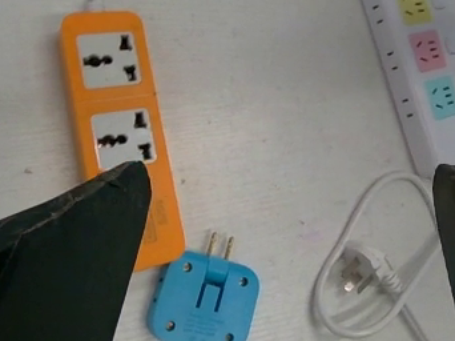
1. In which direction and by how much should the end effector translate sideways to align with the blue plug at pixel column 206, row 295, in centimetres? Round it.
Left 6 cm.
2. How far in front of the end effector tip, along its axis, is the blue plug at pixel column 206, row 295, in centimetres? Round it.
4 cm.
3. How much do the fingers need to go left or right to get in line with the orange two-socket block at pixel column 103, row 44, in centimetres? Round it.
Left 12 cm.
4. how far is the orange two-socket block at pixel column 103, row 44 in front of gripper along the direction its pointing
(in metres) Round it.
0.15 m.
